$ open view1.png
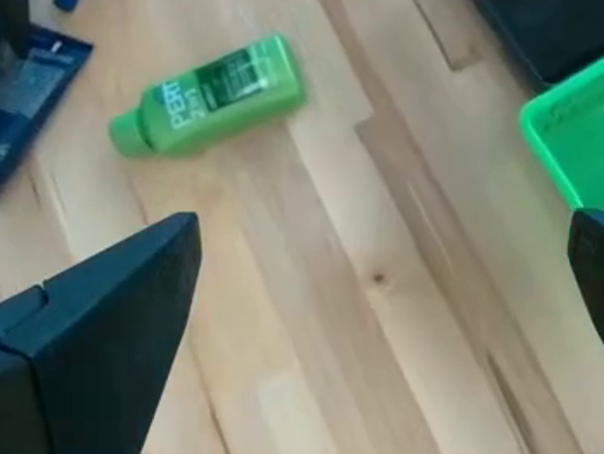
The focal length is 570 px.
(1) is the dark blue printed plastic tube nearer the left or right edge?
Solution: left
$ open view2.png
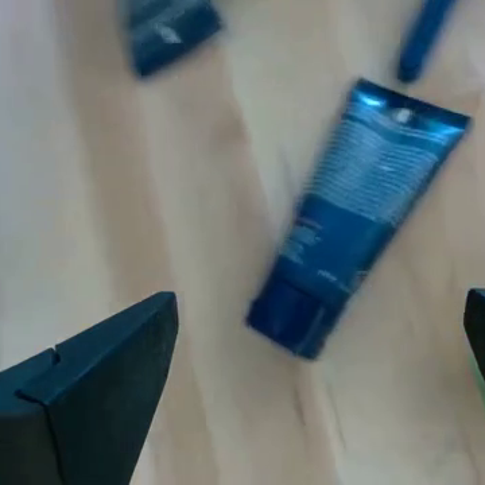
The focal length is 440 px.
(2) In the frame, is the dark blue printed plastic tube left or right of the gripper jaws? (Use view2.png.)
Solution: right
